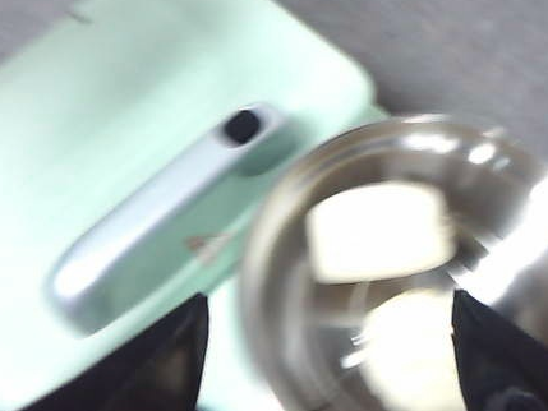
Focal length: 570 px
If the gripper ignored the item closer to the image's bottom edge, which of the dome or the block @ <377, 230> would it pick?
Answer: the block
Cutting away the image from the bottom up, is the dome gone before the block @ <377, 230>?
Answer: yes
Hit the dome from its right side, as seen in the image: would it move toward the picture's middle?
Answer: yes
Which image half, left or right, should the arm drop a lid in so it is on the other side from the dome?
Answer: left
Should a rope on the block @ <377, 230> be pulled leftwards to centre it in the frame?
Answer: yes
